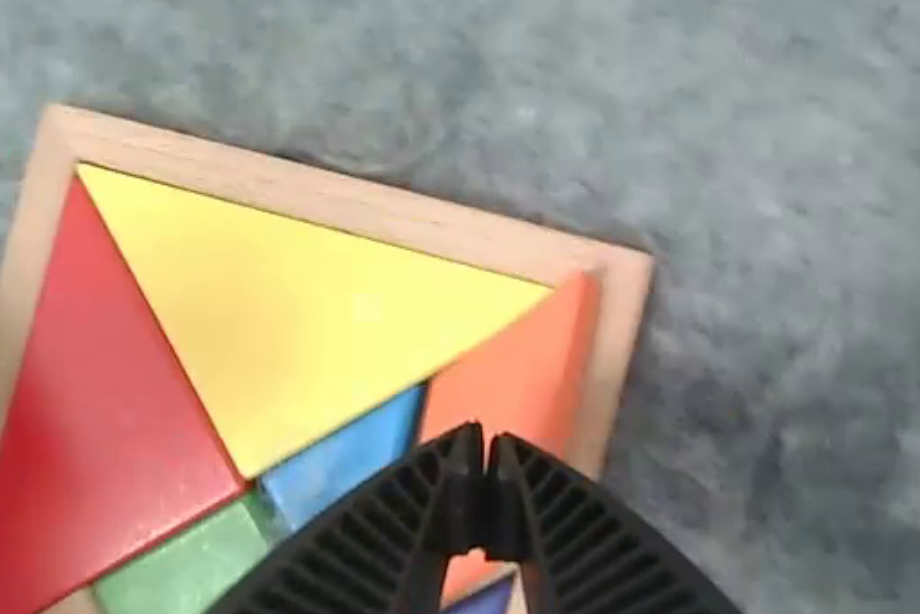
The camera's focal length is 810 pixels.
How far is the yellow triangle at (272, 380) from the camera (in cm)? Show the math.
Real size ≈ 4.8 cm
Endpoints: (247, 476), (314, 226)
Size in the image = √((314 − 247)² + (476 − 226)²) = 259 px
Distance from the camera = focal length × real size ÷ size in the image = 810 × 4.8 ÷ 259 = 15.0 cm
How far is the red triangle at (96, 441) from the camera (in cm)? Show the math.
Real size ≈ 4.9 cm
Endpoints: (6, 417), (240, 481)
Size in the image = √((240 − 6)² + (481 − 417)²) = 243 px
Distance from the camera = focal length × real size ÷ size in the image = 810 × 4.9 ÷ 243 = 16.3 cm
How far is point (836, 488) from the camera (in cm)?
15.1
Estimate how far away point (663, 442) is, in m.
0.155
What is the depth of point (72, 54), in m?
0.173
